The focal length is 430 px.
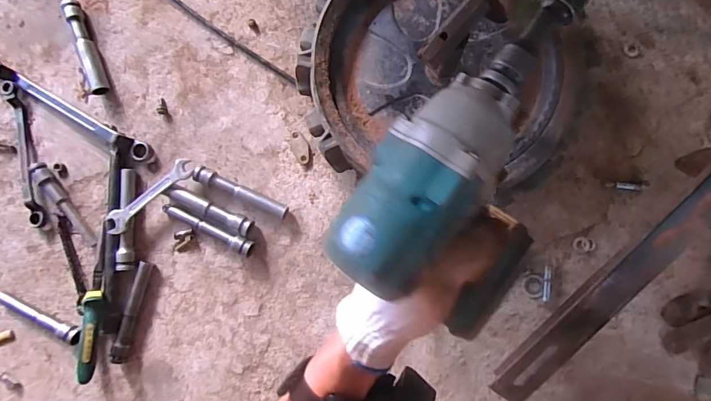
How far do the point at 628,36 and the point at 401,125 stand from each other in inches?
18.56

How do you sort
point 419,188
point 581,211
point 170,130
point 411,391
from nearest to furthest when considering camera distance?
point 419,188, point 411,391, point 581,211, point 170,130

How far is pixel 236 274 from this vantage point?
0.579m

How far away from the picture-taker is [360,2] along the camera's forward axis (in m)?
0.522

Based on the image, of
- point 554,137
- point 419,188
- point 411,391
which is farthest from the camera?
point 554,137

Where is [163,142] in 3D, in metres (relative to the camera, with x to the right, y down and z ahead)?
(-0.257, -0.079, 0.591)

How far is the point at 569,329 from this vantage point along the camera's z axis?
235 mm

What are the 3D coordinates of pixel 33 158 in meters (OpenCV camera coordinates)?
(-0.437, -0.059, 0.609)

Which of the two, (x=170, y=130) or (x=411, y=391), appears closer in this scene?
(x=411, y=391)

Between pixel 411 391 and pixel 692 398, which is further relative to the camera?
pixel 692 398

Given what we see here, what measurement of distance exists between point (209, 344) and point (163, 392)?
8.7 cm

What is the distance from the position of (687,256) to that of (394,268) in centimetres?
49.2

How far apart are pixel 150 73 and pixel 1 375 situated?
44.6cm

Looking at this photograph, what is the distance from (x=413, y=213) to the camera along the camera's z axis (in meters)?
0.223

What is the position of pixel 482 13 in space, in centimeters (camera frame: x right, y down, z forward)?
(12.2, -17.9, 40.0)

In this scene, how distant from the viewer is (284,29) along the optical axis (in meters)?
0.577

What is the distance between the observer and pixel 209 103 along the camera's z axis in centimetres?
58.6

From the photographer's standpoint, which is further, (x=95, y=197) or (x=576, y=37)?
(x=95, y=197)

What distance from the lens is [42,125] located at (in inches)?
23.85

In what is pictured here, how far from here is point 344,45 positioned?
524 millimetres

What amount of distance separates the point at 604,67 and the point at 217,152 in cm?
51.9

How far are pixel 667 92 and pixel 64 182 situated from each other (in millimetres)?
803

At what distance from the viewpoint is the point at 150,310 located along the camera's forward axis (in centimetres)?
59.2
